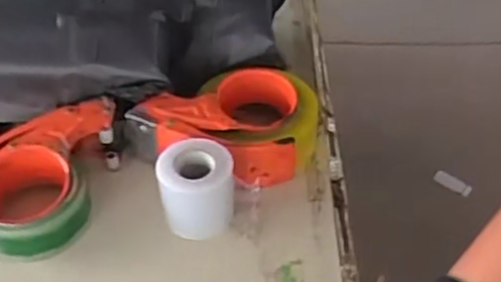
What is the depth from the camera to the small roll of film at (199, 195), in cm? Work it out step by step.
Edges: (194, 138), (194, 240)
Physical size across the view ≈ 9.2 cm
Size in the image = 240 - 138 = 102 px
Focal length ≈ 670 px
Distance = focal length * physical size / size in the image = 670 * 9.2 / 102 = 60.4 cm
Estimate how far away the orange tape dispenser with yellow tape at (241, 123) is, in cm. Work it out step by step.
Edges: (124, 127), (316, 127)
Physical size across the view ≈ 19.1 cm
Size in the image = 316 - 124 = 192 px
Distance = focal length * physical size / size in the image = 670 * 19.1 / 192 = 66.7 cm
